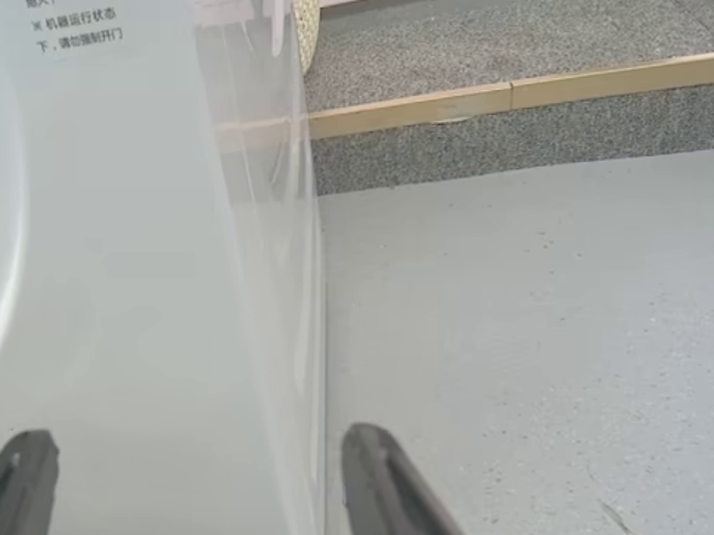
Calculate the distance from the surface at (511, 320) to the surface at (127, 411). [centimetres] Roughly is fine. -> That's roughly 49 centimetres.
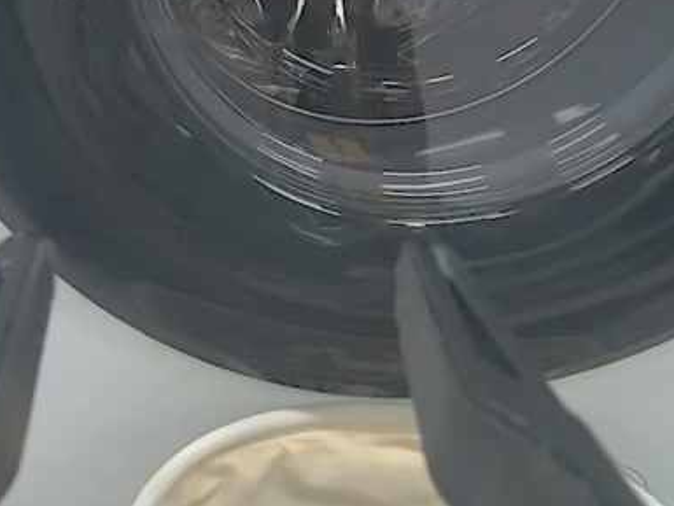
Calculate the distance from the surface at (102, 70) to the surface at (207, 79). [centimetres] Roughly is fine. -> That's roughly 6 centimetres.
